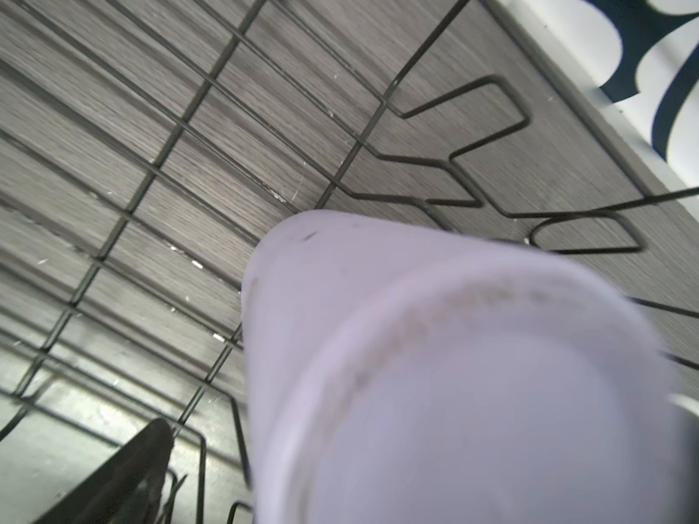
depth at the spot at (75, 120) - 14 cm
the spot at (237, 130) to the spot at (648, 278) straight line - 35 cm
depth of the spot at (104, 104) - 14 cm
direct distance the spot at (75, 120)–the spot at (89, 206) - 4 cm
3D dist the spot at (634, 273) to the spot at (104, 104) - 40 cm
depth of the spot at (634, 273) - 28 cm
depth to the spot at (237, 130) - 16 cm
